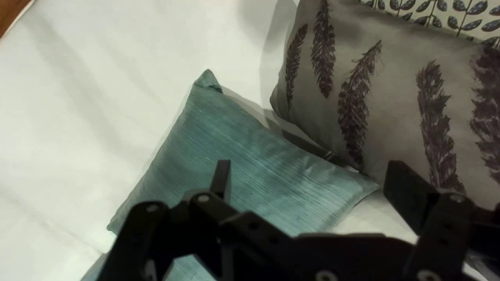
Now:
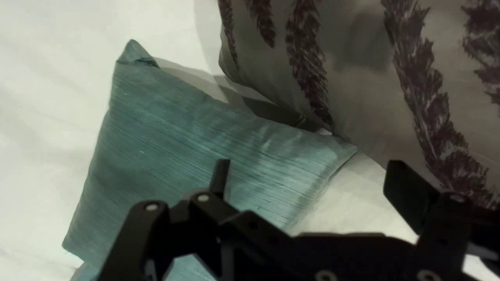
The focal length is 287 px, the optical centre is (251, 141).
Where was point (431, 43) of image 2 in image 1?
[449, 118]
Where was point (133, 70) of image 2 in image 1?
[207, 93]
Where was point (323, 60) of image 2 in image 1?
[366, 115]
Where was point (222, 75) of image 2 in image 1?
[270, 109]
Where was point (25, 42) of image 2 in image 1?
[128, 56]
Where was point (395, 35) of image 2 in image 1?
[424, 108]
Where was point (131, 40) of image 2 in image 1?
[208, 69]
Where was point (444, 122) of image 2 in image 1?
[451, 174]
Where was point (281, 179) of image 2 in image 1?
[318, 199]
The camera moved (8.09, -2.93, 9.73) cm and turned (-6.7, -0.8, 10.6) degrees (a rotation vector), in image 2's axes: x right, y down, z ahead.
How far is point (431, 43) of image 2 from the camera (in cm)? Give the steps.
Same point in image 1: (449, 118)
Lens distortion: small
Corrected for the turn = (449, 118) rotated by (6.7, 0.8, -10.6) degrees = (449, 46)
Disparity in x = 449 − 431 = 18 px
Pixels from centre = 449 − 251 = 198 px
Depth = (focal length × move right − pixels from centre × move ahead) ÷ disparity = (287 × 8.09 − 198 × 9.73) ÷ 18 = (2321.83 − 1926.54) ÷ 18 = 395.29 ÷ 18 = 22.0 cm
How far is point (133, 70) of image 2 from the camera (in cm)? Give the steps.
Same point in image 1: (207, 93)
Lens distortion: small
Corrected for the turn = (207, 93) rotated by (6.7, 0.8, -10.6) degrees = (199, 67)
Disparity in x = 199 − 133 = 66 px
Pixels from centre = 199 − 251 = -52 px
Depth = (focal length × move right − pixels from centre × move ahead) ÷ disparity = (287 × 8.09 − (-52) × 9.73) ÷ 66 = (2321.83 − (-505.96)) ÷ 66 = 2827.79 ÷ 66 = 42.8 cm
